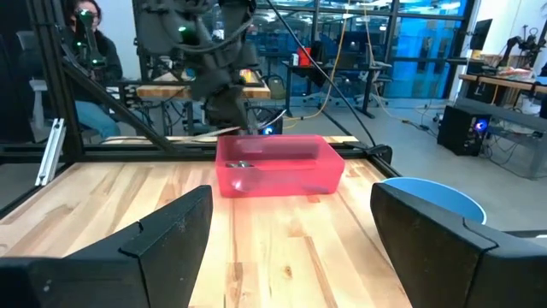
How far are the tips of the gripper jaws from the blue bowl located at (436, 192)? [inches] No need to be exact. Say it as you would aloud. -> seventeen inches
